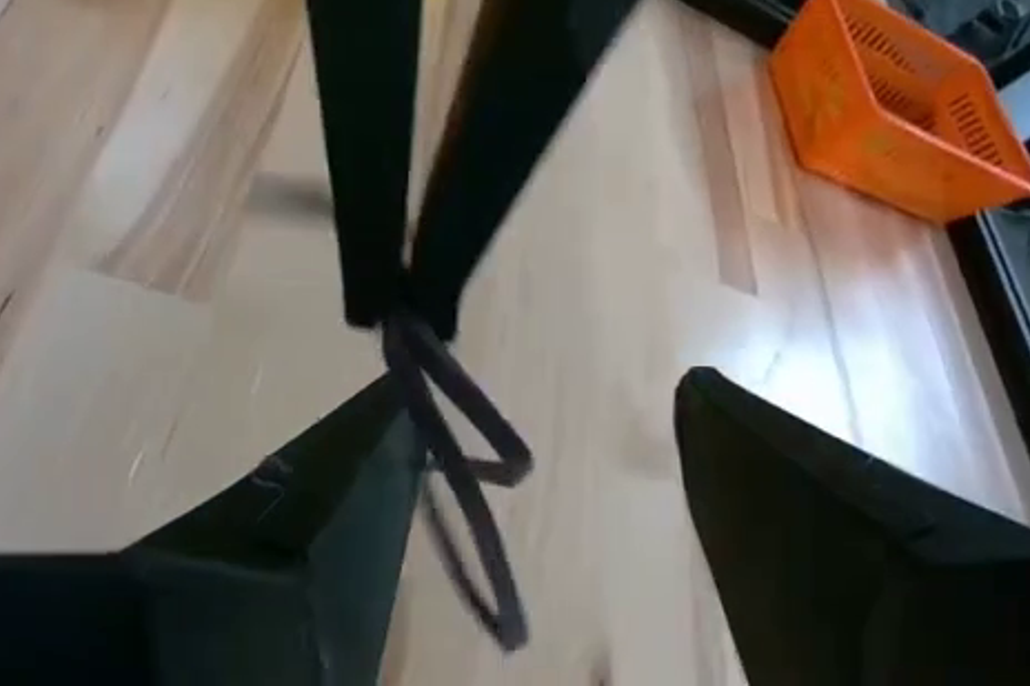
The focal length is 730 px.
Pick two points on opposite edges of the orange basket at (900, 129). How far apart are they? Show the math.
Real span: about 16.4 cm
Opposite edges: (778, 44), (1025, 196)
Span in pixels = sqrt((1025 - 778)^2 + (196 - 44)^2) = 290 px
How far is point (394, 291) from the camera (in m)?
0.082
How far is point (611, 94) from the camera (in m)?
0.346
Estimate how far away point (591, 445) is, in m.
0.242
